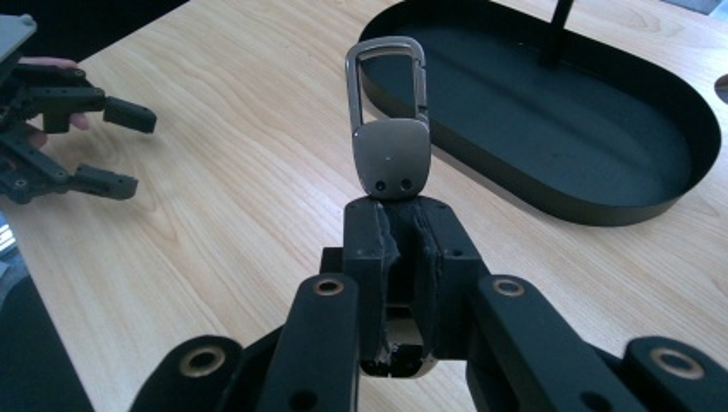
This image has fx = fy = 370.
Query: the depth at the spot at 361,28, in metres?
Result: 0.411 m
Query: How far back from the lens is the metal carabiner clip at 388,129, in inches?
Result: 4.3 in
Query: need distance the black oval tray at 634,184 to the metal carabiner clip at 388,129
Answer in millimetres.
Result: 253 mm
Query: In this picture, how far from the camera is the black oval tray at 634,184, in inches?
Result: 10.8 in
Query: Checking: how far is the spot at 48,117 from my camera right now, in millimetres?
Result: 295 mm
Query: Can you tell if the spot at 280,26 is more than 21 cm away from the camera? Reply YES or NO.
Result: YES
